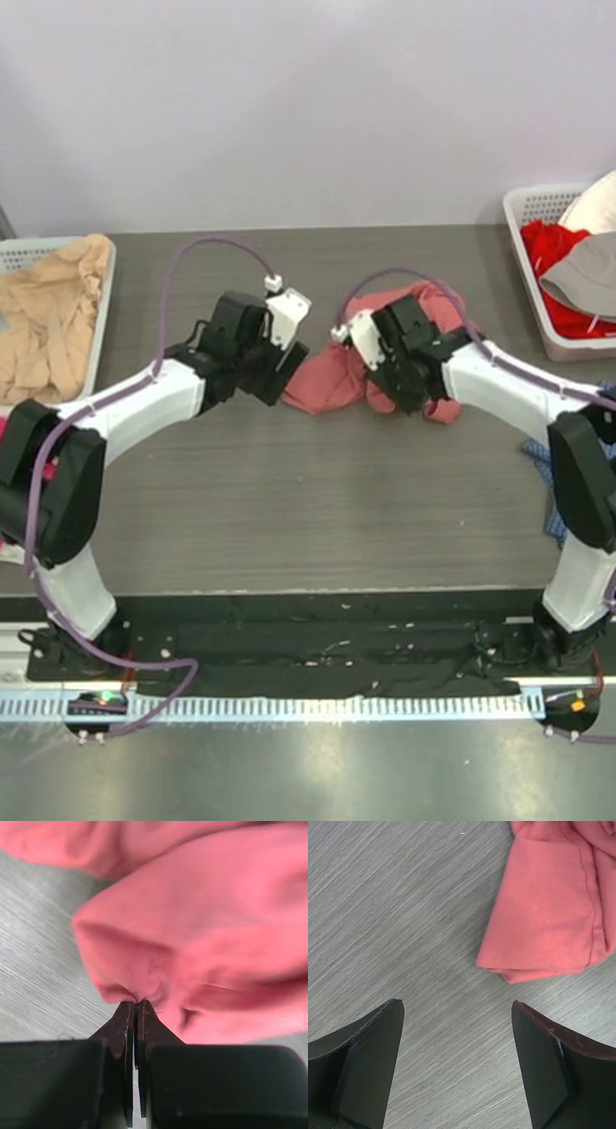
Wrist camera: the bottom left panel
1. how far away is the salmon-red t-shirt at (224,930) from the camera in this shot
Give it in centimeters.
around 15.6 cm
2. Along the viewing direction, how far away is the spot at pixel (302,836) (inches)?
around 5.6 in
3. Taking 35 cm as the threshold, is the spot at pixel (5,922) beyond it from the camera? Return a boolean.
false
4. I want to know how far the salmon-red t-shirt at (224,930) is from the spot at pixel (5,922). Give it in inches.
around 5.3 in
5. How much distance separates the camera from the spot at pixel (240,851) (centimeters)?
around 13.8 cm
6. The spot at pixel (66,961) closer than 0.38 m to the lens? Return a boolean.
true
